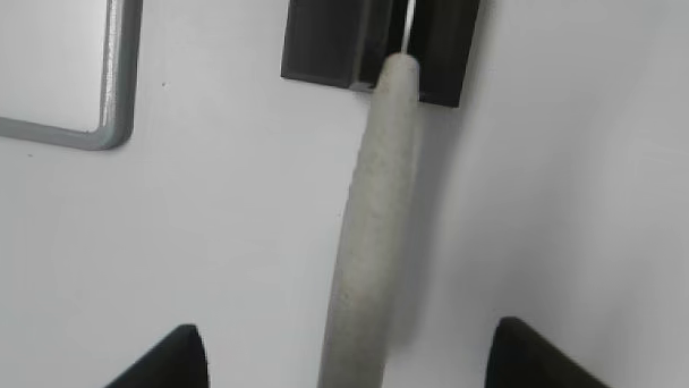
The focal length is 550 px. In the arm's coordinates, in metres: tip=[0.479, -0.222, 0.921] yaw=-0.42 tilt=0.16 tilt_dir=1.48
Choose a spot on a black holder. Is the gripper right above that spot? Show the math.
Black holder: at (338, 40)
Going straight down, the gripper lands at: (351, 337)
Error right in the image ≈ -0.008 m
Error up in the image ≈ 0.077 m
Image right, in the arm's axes = (cos(yaw), sin(yaw)) = (cos(-0.42), sin(-0.42)) = (0.913, -0.408)
Image up, in the arm's axes = (-sin(yaw), cos(yaw)) = (0.408, 0.913)
Move = error right × image right + error up × image up = -0.008 × (0.913, -0.408) + 0.077 × (0.408, 0.913) = (0.024, 0.074) m
Goal = tip + move = (0.479, -0.222) + (0.024, 0.074) = (0.503, -0.148) m
Distance to move = √(0.024² + 0.074²) = 0.078 m
Lined up (within 0.02 m)? 0.078 ≥ 0.02, so no
